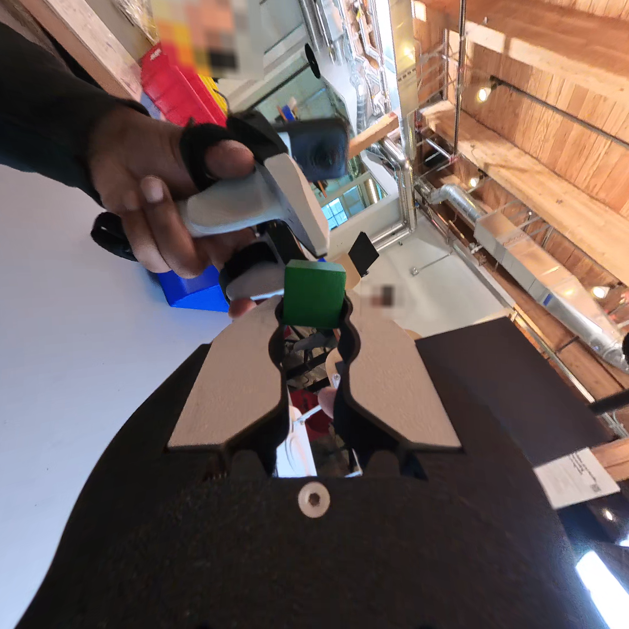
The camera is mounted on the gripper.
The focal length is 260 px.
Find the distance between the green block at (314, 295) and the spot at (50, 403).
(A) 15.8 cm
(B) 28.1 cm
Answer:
B
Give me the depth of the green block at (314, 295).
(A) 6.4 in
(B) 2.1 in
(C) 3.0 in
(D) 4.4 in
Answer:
D
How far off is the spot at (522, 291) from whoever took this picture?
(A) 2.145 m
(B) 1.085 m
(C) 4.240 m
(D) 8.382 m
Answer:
C
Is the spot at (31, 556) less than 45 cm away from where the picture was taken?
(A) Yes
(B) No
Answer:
A
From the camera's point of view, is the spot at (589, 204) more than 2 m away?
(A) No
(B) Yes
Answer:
B
